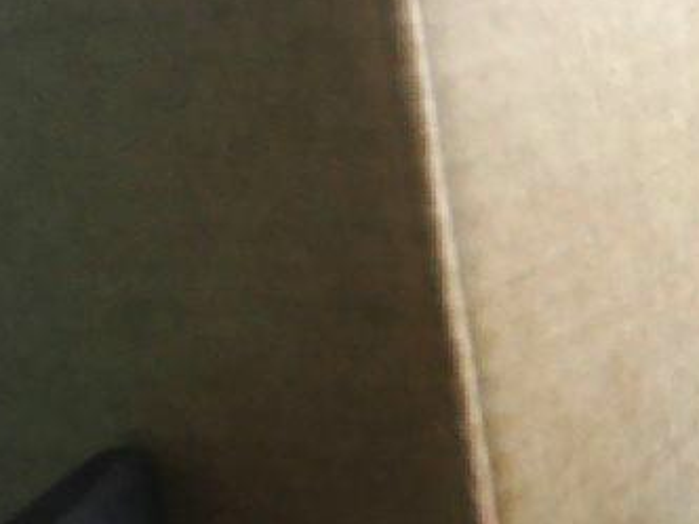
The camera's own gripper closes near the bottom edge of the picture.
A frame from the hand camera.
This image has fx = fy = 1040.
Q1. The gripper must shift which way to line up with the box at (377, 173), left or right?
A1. left

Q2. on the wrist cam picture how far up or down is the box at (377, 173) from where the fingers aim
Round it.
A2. up: 2 inches

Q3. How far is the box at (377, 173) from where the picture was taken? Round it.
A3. 4 inches

